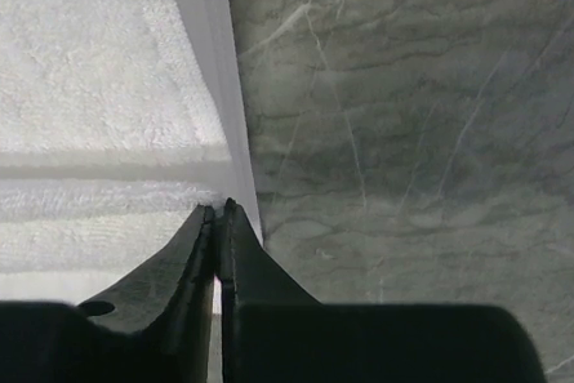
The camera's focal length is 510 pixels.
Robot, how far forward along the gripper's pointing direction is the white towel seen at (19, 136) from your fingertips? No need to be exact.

3 centimeters

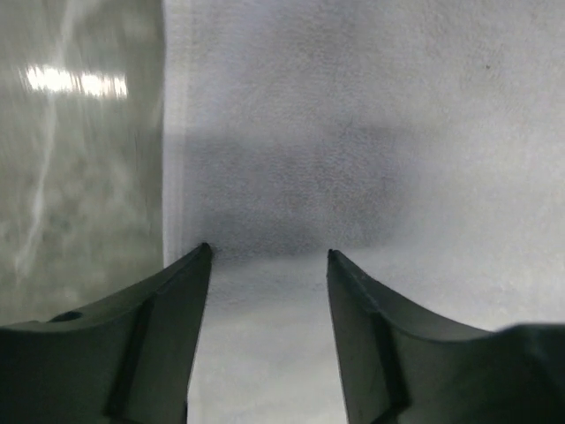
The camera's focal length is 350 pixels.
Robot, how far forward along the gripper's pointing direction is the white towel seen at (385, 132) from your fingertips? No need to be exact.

3 centimeters

